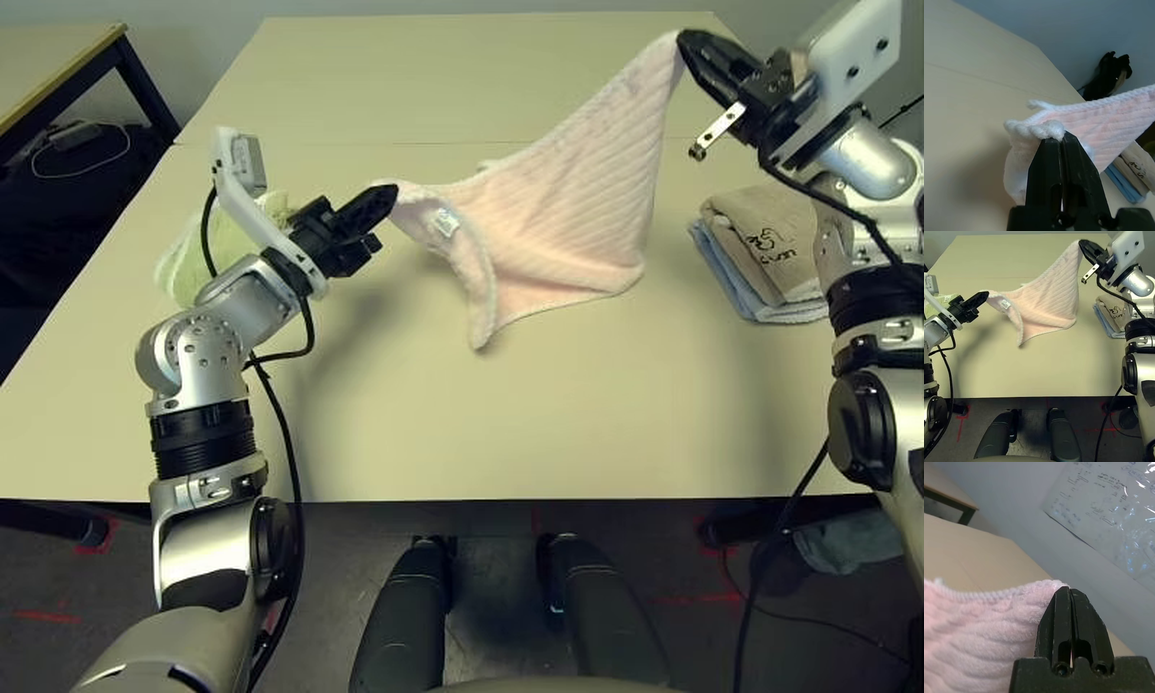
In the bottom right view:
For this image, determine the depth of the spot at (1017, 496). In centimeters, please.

139.8 cm

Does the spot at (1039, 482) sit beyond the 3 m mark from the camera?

No

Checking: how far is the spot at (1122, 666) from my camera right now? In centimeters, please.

6.1 cm

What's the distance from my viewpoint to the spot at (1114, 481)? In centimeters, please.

102.5 cm

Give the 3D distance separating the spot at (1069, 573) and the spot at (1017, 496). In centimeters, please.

70.4 cm

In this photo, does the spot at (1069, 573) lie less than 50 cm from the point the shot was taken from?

No

